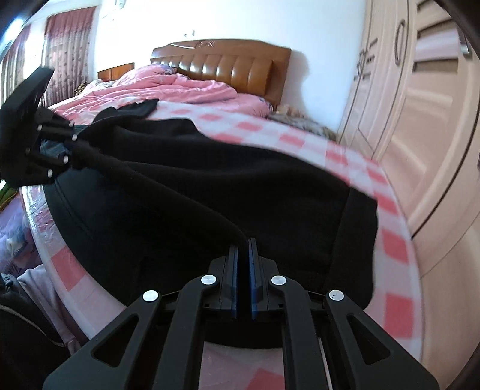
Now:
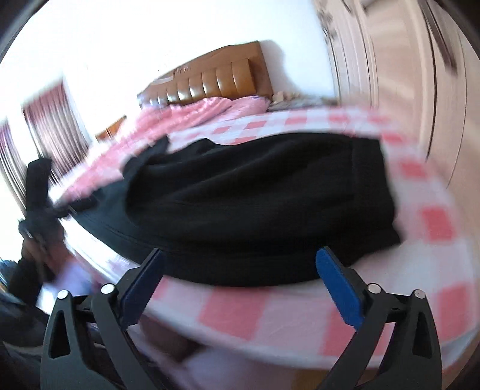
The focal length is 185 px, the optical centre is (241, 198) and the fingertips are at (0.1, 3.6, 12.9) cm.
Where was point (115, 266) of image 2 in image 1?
[42, 231]
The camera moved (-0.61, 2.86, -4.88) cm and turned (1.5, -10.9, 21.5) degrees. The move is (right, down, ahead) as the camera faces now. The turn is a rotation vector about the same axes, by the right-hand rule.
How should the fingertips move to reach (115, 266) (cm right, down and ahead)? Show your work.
In image 1: (42, 231)
Lens distortion: too large to triangulate
Depth by eye ~ 23.5 cm
Right of the camera ~ -20.6 cm
Down from the camera ~ 11.1 cm
From the fingertips = (right, down, depth) - fingertips = (-20.6, 11.1, 23.5) - (0.1, 3.6, 12.9) = (-20.7, 7.5, 10.6) cm
Between the fingers? no
